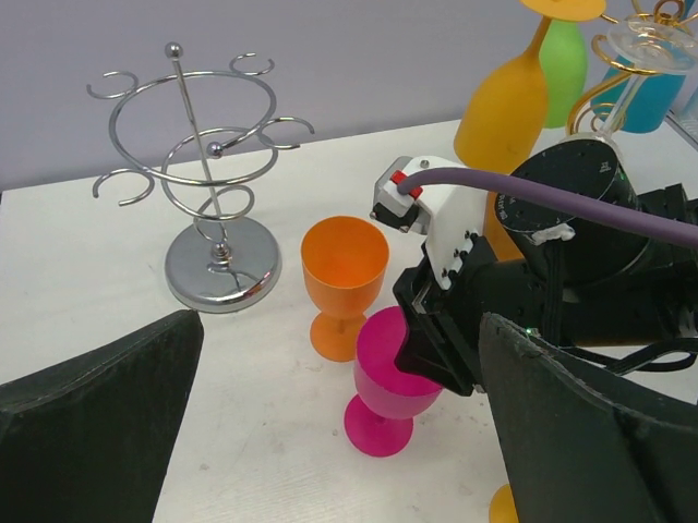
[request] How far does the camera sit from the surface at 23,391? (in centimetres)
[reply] Its depth is about 8 centimetres.
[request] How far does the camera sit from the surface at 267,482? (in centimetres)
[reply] Its depth is about 47 centimetres.
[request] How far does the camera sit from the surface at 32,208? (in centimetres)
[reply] Its depth is about 66 centimetres.
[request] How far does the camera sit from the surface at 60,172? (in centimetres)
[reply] Its depth is about 69 centimetres.
